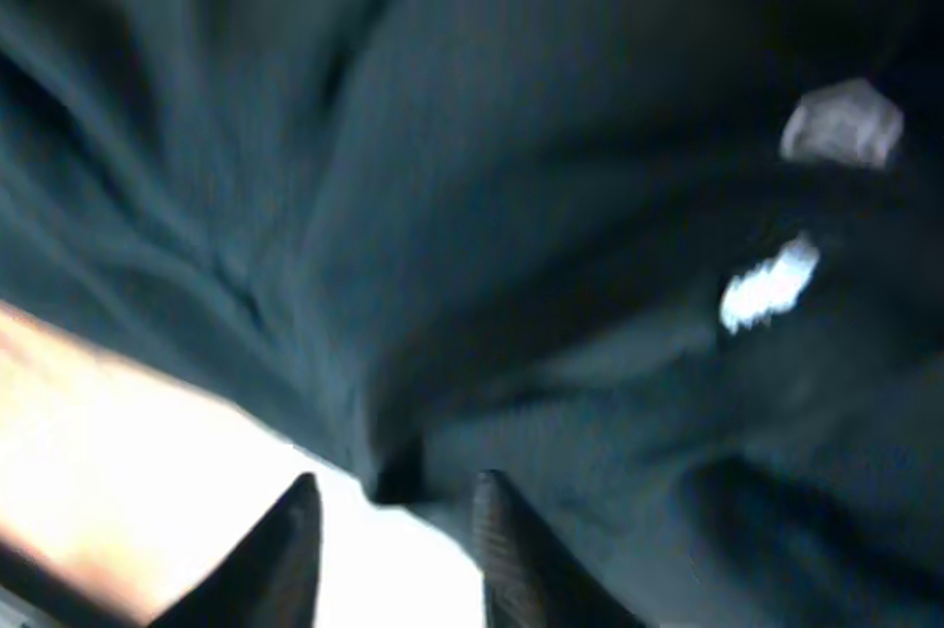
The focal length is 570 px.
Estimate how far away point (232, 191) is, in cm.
19.1
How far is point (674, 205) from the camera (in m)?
0.142
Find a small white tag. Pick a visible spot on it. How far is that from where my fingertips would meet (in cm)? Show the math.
Where the fingertips would meet: pixel (399, 518), depth ≈ 9.5 cm
Small white tag: pixel (768, 283), depth ≈ 13.7 cm
Forward = object depth - fingertip depth = 13.7 - 9.5 = 4.2 cm
Right of the fingertips ≈ 8.9 cm
Down from the fingertips ≈ -4.1 cm
Distance = √(forward² + right² + down²) = √(4.2² + 8.9² + (-4.1)²) = 10.7 cm
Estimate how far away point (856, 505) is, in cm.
14.8
